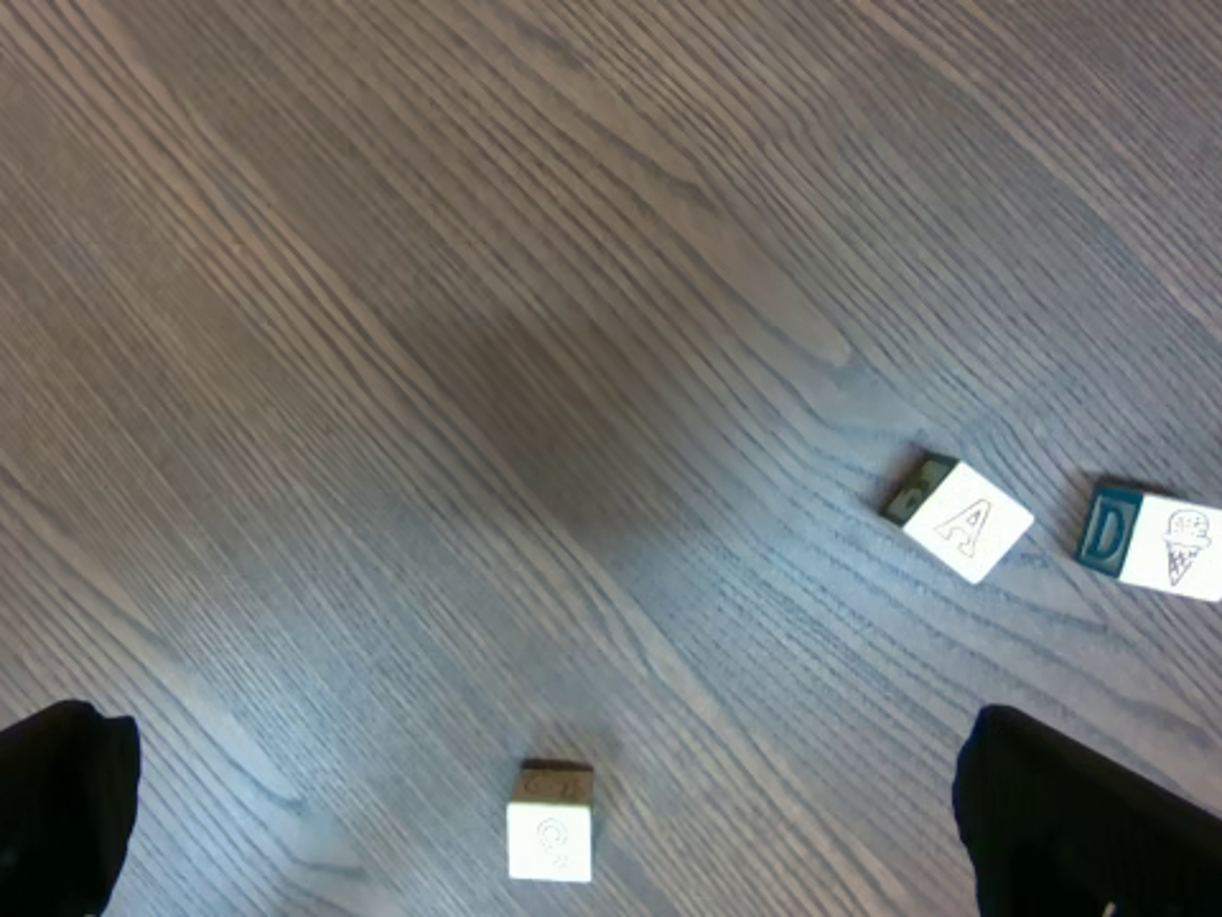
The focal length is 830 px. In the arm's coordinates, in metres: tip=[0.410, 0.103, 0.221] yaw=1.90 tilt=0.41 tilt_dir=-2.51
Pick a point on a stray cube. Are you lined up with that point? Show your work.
Stray cube: at (548, 811)
Where the gripper would land: (587, 511)
Error right in the image ≈ -0.011 m
Error up in the image ≈ -0.107 m
Image right, in the arm's axes = (cos(yaw), sin(yaw)) = (cos(1.90), sin(1.90)) = (-0.323, 0.946)
Image up, in the arm's axes = (-sin(yaw), cos(yaw)) = (-0.946, -0.323)
Move = error right × image right + error up × image up = -0.011 × (-0.323, 0.946) + (-0.107) × (-0.946, -0.323) = (0.105, 0.024) m
New position = tip + move = (0.410, 0.103) + (0.105, 0.024) = (0.515, 0.127) m
Length of the move = √(0.105² + 0.024²) = 0.108 m
Lined up (within 0.02 m)? 0.108 ≥ 0.02, so no
